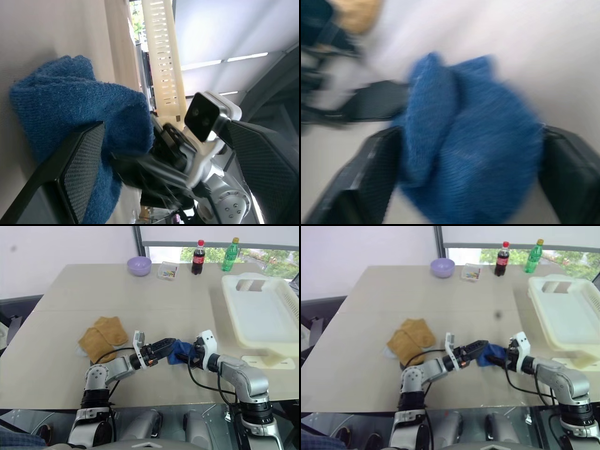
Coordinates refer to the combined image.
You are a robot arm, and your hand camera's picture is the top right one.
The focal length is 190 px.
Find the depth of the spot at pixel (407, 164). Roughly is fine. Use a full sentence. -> The distance between the lens and the spot at pixel (407, 164) is 8cm.
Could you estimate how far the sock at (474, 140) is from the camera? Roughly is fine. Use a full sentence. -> The sock at (474, 140) is at a depth of 8cm.
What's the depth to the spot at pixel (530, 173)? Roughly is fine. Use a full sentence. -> The z-distance from the camera to the spot at pixel (530, 173) is 7cm.
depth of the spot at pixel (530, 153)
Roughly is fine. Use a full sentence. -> Along the camera's viewing axis, the spot at pixel (530, 153) is 7cm out.
